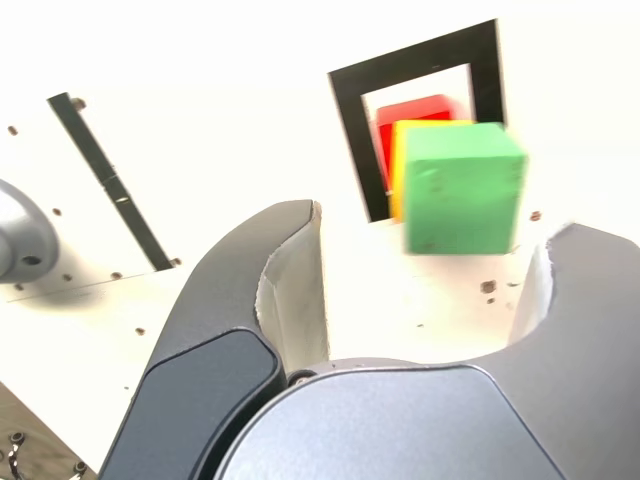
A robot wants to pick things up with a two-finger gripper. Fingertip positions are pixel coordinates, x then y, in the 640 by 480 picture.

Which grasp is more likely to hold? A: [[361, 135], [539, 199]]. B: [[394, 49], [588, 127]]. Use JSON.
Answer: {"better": "A", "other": "slips"}

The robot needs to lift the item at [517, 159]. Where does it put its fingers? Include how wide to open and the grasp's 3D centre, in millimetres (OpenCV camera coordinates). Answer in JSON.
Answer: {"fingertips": [[370, 178], [528, 178]], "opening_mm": 61, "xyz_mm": [52, -25, 155]}

